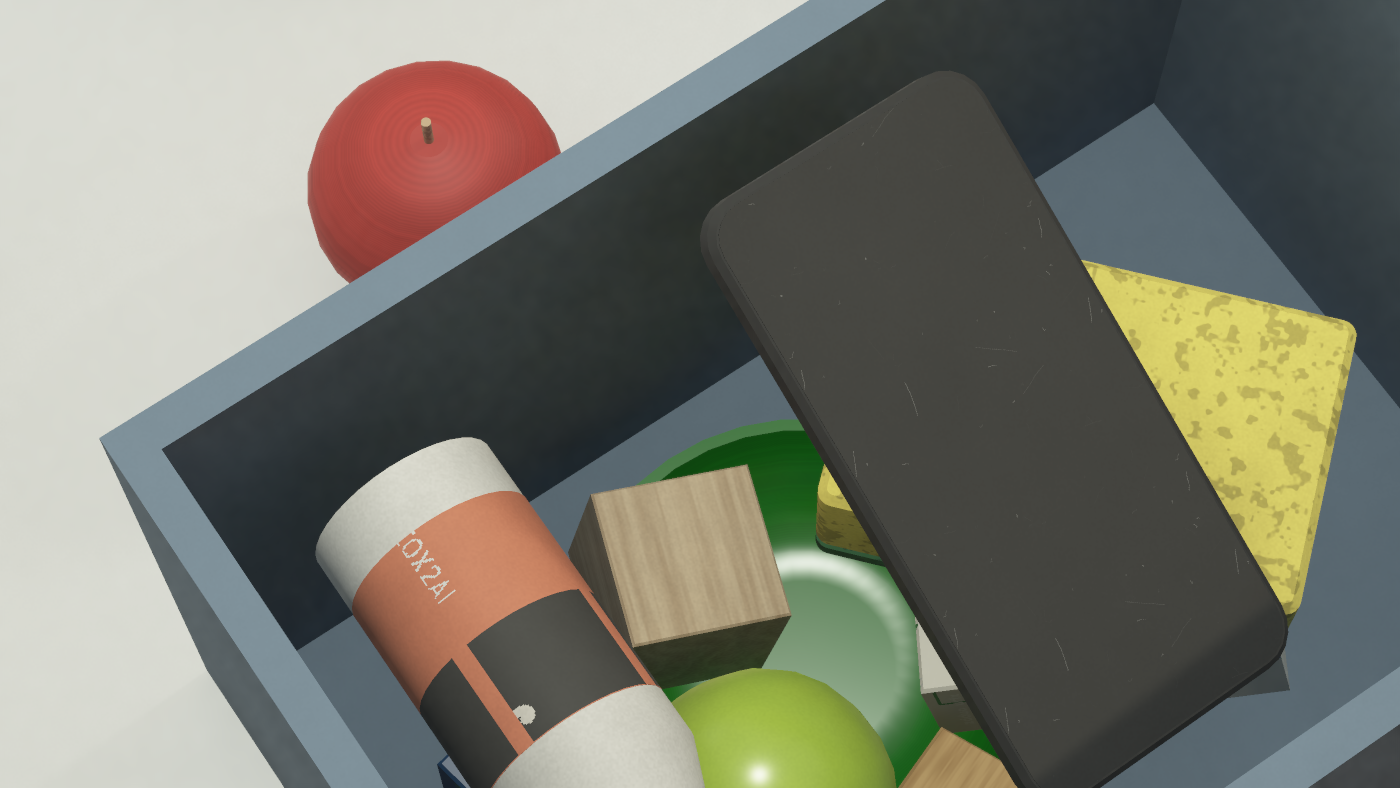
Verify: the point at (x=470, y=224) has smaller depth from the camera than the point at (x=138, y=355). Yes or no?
yes
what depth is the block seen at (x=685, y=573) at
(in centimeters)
83.0
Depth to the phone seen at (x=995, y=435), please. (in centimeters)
74.6
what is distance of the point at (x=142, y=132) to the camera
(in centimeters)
94.4
